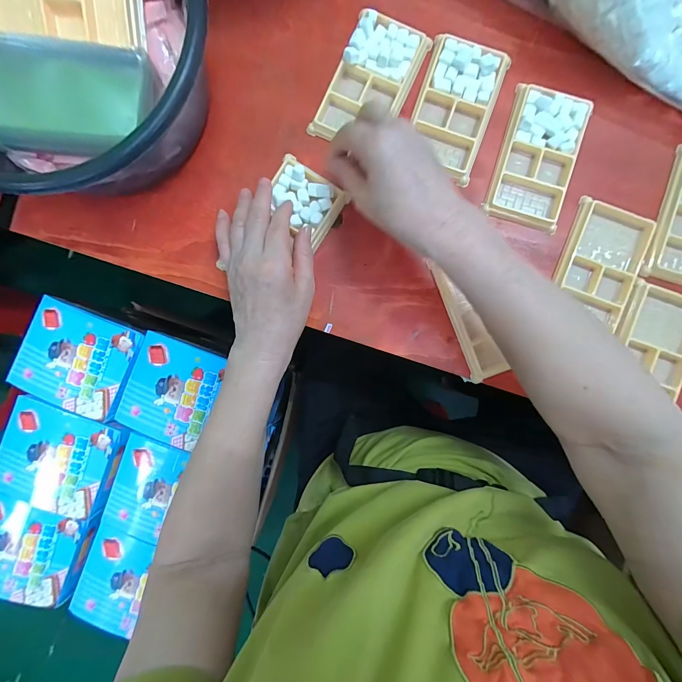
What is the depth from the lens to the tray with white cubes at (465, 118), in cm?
33.2
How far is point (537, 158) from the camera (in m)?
0.325
